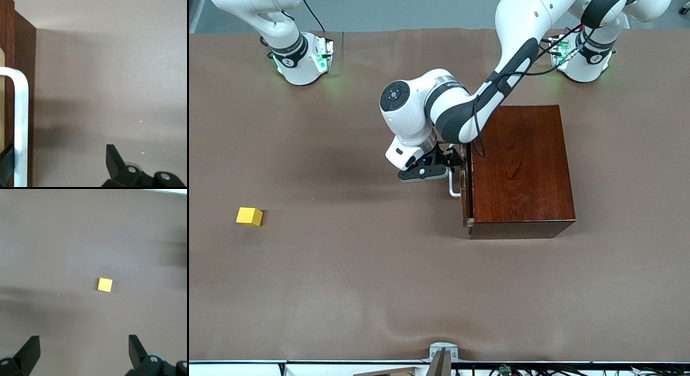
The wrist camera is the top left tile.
<question>For alignment with the white handle at x=21, y=128, what lateral step should the arm take? (in centimetres) Roughly is fine. Tell me briefly.</question>
<answer>3 cm to the left, more or less.</answer>
<question>How far vertically does the white handle at x=21, y=128 sit from the gripper's forward line, in the gripper's own frame? (in centimetres) Roughly is fine. Tell me briefly.</question>
<answer>That's 4 cm up, gripper frame.</answer>
